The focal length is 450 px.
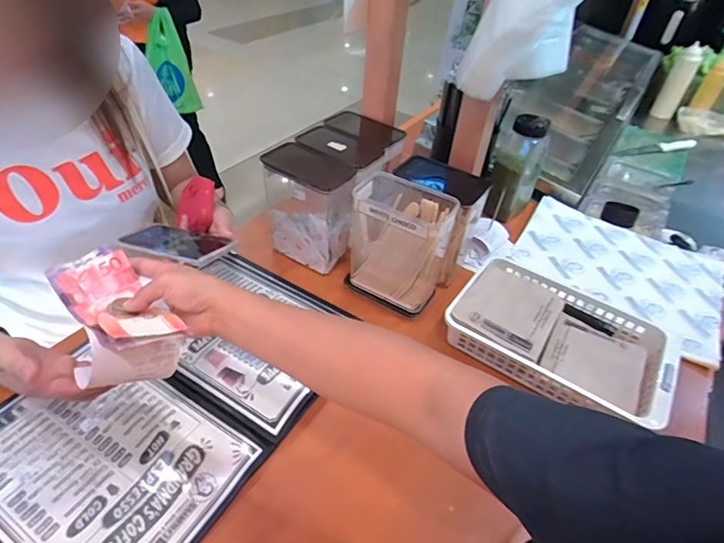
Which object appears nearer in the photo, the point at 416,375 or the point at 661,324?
the point at 416,375

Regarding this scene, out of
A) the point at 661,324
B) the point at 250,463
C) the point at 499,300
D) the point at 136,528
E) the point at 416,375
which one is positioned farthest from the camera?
the point at 661,324

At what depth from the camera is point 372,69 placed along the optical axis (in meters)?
0.81

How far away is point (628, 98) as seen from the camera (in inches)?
75.45

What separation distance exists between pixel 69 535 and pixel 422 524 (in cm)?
36.5

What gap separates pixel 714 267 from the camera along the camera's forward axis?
2.798 ft

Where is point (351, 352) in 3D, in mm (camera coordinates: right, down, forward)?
(-9, 68, 380)

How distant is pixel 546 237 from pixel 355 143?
0.42m

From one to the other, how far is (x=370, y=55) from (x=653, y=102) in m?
1.61

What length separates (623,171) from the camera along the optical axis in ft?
3.93

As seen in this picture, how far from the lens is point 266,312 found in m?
0.42

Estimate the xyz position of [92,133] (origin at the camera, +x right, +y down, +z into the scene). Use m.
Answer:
(-0.389, -0.198, 0.652)

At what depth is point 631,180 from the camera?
1.17m

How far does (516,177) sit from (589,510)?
730 millimetres

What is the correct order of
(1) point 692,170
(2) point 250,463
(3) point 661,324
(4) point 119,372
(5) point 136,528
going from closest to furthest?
(4) point 119,372, (5) point 136,528, (2) point 250,463, (3) point 661,324, (1) point 692,170

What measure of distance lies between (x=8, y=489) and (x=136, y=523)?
0.15 meters

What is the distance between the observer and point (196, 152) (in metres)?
2.28

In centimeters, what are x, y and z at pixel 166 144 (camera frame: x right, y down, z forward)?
(-33.3, -21.7, 77.1)

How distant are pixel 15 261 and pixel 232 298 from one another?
407 millimetres

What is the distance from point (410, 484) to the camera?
0.52 metres

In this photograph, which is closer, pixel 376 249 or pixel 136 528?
pixel 136 528

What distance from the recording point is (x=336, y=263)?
2.615 feet

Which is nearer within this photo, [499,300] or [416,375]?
[416,375]
